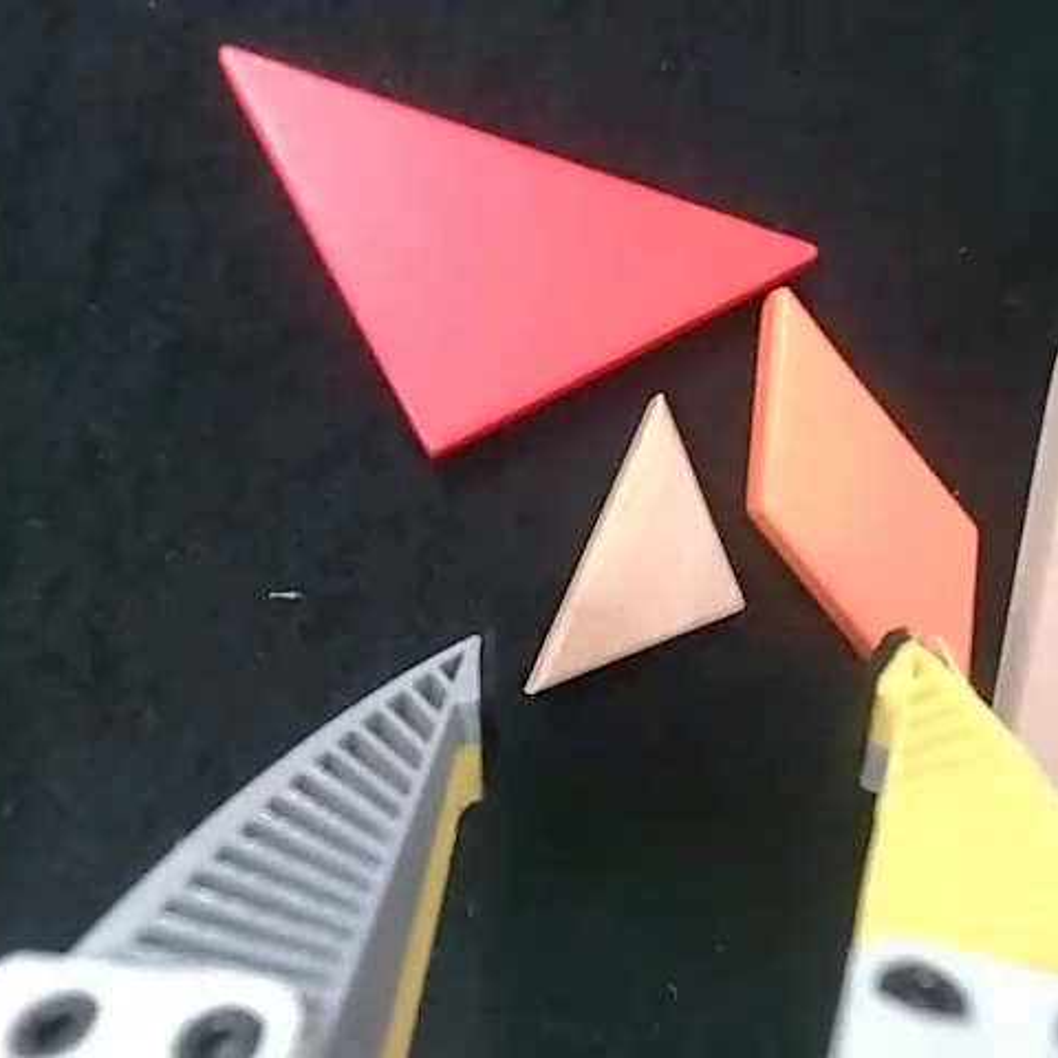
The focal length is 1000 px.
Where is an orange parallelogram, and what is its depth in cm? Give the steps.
Pixel: (858, 483)
Edge pixels: (754, 384), (968, 654)
Span in the image = sqrt((968 - 754)^2 + (654 - 384)^2) = 345 px
Real span: about 5.4 cm
Distance = focal length * real span / span in the image = 1000 * 5.4 / 345 = 15.7 cm
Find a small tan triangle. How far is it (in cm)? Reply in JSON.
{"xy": [642, 565], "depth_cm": 15.4}
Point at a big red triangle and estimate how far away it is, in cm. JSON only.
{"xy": [505, 267], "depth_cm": 15.5}
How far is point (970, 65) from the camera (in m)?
0.167
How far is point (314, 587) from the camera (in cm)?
14.8
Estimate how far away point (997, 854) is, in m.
0.092
